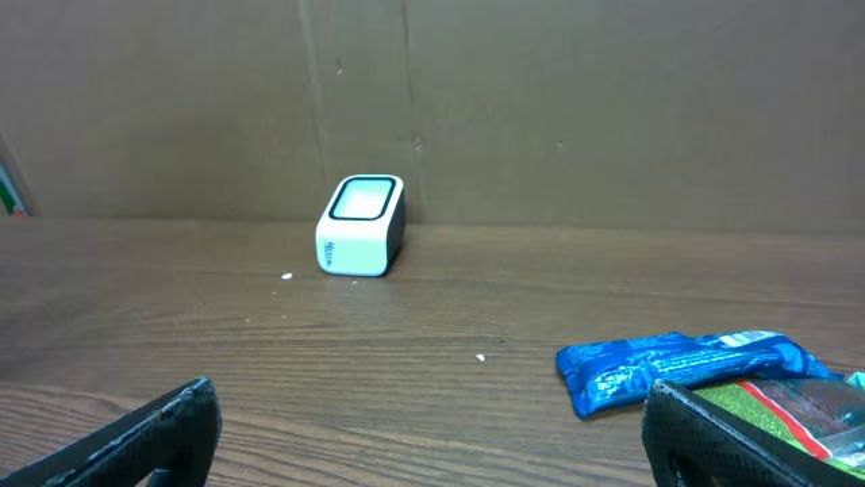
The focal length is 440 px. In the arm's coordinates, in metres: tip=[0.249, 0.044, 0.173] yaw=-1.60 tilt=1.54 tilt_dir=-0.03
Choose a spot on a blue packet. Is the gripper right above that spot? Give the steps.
Blue packet: at (611, 371)
Spot straight below the gripper: below the image
Offset right in the image ≈ 0.122 m
Offset up in the image ≈ 0.176 m
Image right, in the arm's axes = (cos(yaw), sin(yaw)) = (cos(-1.60), sin(-1.60)) = (-0.029, -1.000)
Image up, in the arm's axes = (-sin(yaw), cos(yaw)) = (1.000, -0.029)
Move = offset right × image right + offset up × image up = 0.122 × (-0.029, -1.000) + 0.176 × (1.000, -0.029) = (0.172, -0.127) m
Goal = tip + move = (0.249, 0.044) + (0.172, -0.127) = (0.421, -0.083) m
Distance to move = √(0.172² + (-0.127)²) = 0.214 m
Lined up (within 0.02 m)? 0.214 ≥ 0.02, so no
